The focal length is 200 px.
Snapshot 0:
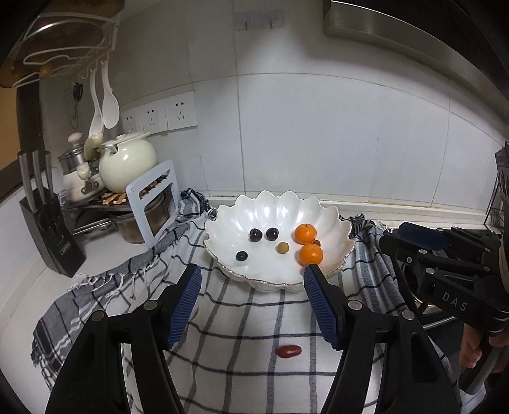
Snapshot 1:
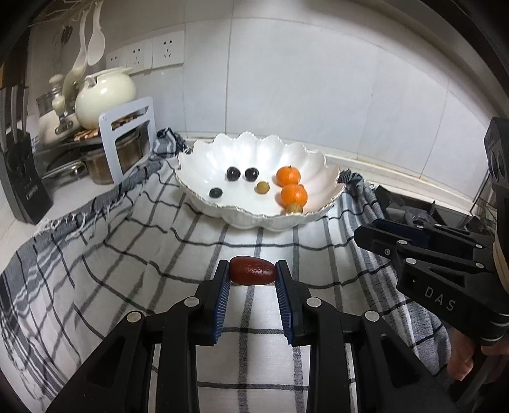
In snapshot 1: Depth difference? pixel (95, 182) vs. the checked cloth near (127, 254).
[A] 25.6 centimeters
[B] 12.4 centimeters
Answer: B
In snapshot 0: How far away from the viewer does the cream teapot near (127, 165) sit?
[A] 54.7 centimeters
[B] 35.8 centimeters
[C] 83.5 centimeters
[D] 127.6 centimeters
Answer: B
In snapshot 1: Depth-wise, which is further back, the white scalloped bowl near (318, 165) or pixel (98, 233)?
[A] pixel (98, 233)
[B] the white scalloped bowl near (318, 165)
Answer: B
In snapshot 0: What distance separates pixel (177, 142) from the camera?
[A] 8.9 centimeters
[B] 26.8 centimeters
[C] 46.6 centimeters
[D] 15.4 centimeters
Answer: C
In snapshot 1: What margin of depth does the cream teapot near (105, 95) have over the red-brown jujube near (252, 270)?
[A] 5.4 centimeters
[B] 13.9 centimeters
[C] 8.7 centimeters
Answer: B
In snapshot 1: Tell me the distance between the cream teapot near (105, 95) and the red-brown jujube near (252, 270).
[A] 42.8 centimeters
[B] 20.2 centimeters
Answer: A
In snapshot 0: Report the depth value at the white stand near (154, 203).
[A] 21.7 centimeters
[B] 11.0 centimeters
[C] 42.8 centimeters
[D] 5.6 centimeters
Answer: C
